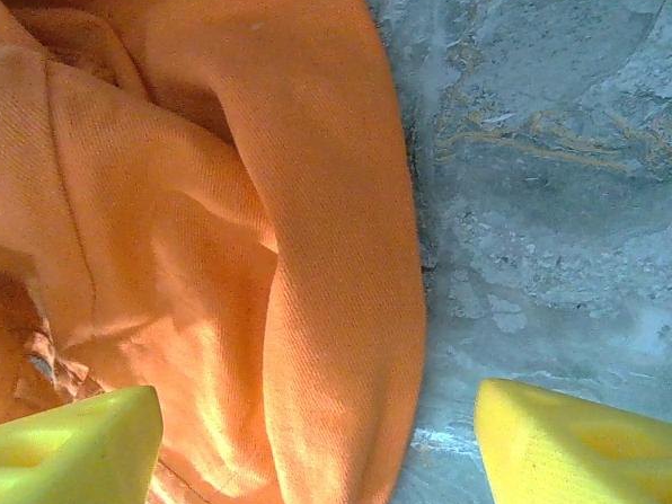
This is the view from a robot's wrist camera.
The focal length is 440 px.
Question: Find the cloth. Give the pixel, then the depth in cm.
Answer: (233, 249), 20 cm

